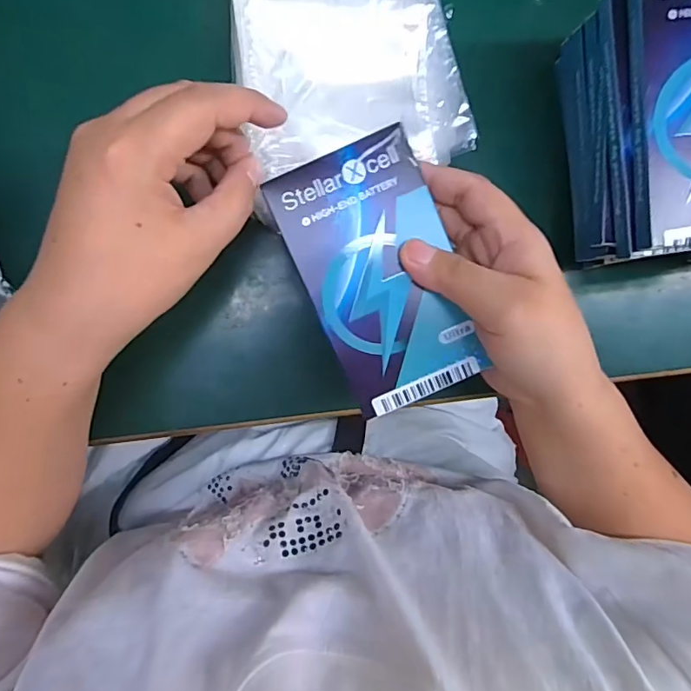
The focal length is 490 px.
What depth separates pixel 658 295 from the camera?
0.345 metres

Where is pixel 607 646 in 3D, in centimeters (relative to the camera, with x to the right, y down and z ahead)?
(9.8, 11.2, 18.3)

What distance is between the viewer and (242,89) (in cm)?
20.9

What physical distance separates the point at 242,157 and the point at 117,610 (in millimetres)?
208

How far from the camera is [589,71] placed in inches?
10.97

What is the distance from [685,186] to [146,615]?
31.5 centimetres

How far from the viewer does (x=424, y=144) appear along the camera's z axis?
0.301 m

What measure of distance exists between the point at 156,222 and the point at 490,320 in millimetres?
150

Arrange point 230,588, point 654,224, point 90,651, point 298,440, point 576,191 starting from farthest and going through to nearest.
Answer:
point 298,440
point 576,191
point 654,224
point 230,588
point 90,651

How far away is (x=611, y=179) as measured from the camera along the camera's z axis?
0.265 metres

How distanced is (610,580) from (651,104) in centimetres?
22.4

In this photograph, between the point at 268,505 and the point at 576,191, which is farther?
the point at 576,191

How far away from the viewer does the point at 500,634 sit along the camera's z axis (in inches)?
7.59

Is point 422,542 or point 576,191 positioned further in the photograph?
point 576,191

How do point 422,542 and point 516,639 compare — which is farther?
point 422,542

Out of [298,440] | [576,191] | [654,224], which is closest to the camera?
[654,224]

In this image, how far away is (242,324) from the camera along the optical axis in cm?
31.3

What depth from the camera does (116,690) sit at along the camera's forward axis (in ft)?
0.586

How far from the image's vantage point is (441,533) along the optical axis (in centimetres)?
24.1

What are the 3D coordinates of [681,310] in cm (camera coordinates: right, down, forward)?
(23.8, -2.5, 34.9)

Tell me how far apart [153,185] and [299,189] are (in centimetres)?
7.6

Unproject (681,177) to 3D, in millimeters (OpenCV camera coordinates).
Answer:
(165, -82, 242)

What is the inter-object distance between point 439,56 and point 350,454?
10.49 inches
